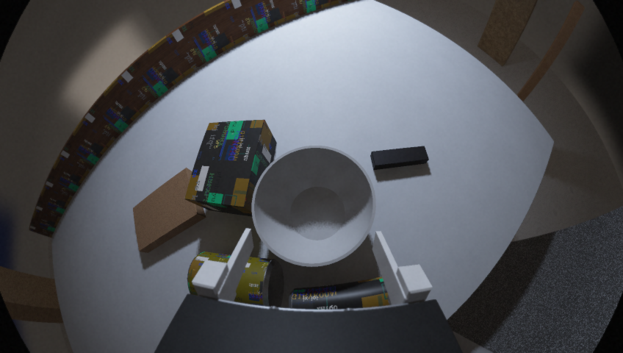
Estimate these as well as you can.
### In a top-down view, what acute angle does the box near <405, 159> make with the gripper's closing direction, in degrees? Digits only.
6

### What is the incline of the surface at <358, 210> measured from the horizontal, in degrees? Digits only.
58

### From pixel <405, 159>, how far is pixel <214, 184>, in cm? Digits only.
26.9

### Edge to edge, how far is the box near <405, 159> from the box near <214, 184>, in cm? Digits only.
15.2

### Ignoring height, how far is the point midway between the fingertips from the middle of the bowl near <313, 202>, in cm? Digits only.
4.9

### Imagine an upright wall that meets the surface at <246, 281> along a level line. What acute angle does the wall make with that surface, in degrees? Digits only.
73

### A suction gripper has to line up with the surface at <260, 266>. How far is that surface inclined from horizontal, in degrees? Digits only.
50

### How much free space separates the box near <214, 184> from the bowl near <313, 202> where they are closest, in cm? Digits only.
0.8

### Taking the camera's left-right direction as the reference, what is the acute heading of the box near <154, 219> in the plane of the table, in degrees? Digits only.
29

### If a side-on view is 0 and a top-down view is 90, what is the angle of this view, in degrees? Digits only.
67

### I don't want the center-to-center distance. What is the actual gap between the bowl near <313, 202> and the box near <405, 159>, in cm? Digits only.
4.4

